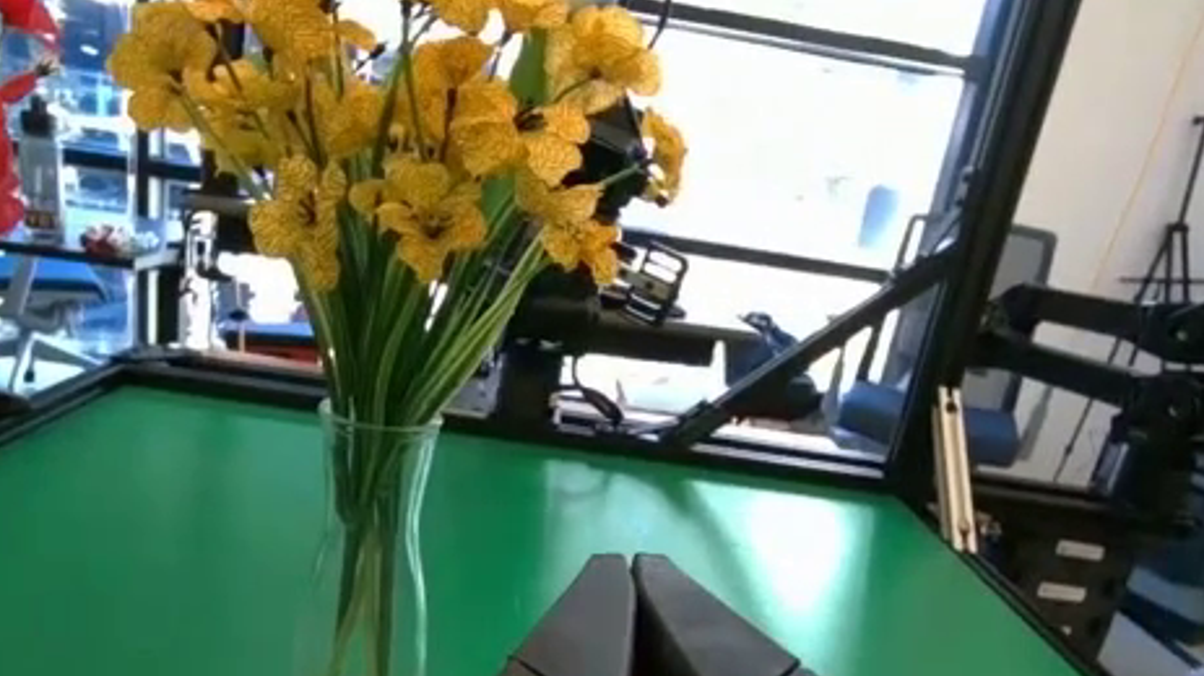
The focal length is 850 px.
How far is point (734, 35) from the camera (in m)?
3.51
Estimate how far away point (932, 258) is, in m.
0.75
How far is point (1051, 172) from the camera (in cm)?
333.1
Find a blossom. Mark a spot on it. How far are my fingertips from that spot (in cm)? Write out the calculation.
Where the fingertips would meet: at (629, 594), depth ≈ 11.0 cm
Blossom: at (604, 63), depth ≈ 27.3 cm
Forward = object depth - fingertip depth = 27.3 - 11.0 = 16.3 cm
Right of the fingertips ≈ 0.7 cm
Down from the fingertips ≈ -14.4 cm
Distance = sqrt(forward^2 + right^2 + down^2) = sqrt(16.3^2 + 0.7^2 + (-14.4)^2) = 21.8 cm
